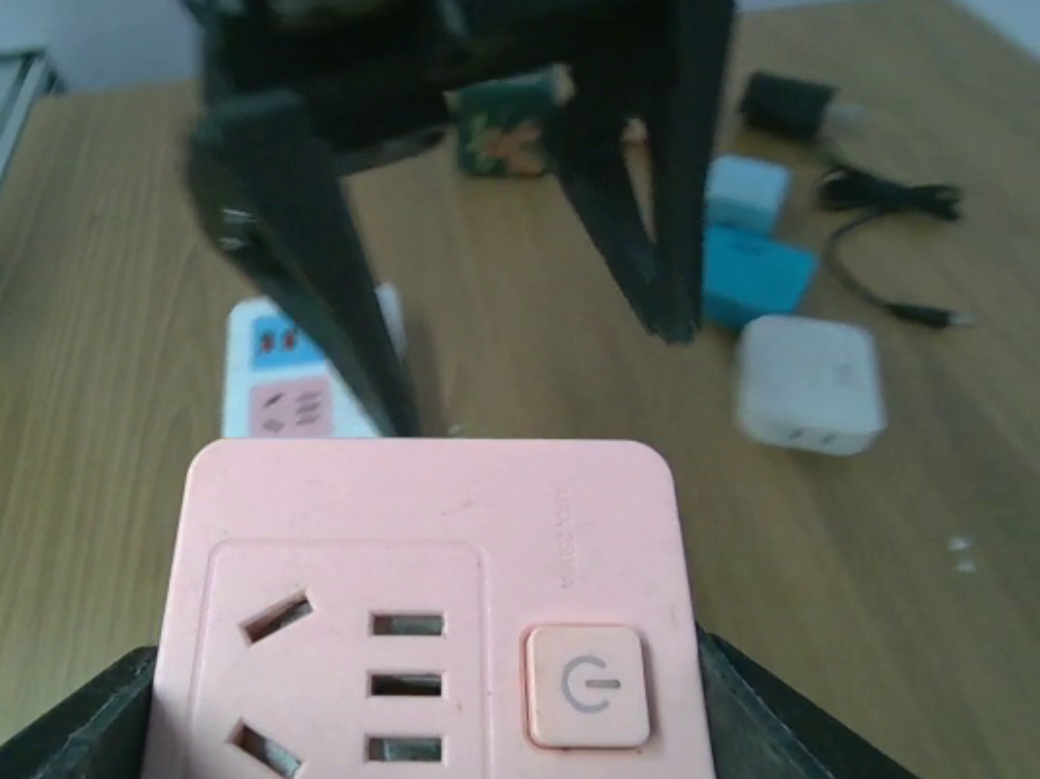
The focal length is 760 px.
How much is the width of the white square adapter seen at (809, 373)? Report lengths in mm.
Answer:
~59 mm
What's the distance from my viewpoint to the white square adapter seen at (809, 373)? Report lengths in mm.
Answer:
~328 mm
